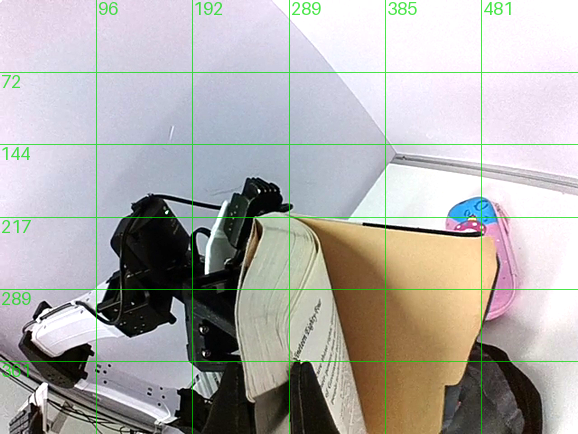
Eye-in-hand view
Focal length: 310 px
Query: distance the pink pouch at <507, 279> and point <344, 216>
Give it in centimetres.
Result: The vector from the pink pouch at <507, 279> to point <344, 216> has a length of 47.7 cm.
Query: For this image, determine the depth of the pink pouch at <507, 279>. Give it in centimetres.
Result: The estimated depth of the pink pouch at <507, 279> from the camera is 36.1 cm.
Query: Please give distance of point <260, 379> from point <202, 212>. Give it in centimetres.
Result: Going straight from point <260, 379> to point <202, 212> covers 60.0 cm.
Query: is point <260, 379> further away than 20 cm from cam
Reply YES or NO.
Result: NO
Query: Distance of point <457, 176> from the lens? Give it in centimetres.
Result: The range from the camera to point <457, 176> is 59.8 cm.
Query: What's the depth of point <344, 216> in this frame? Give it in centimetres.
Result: Along the camera's viewing axis, point <344, 216> is 80.1 cm out.
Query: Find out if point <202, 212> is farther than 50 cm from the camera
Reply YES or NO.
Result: YES
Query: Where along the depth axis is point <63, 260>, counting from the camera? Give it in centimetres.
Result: From the lens, point <63, 260> is about 54.4 cm away.
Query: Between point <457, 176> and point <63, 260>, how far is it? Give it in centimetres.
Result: The direct distance between point <63, 260> and point <457, 176> works out to 86.2 cm.
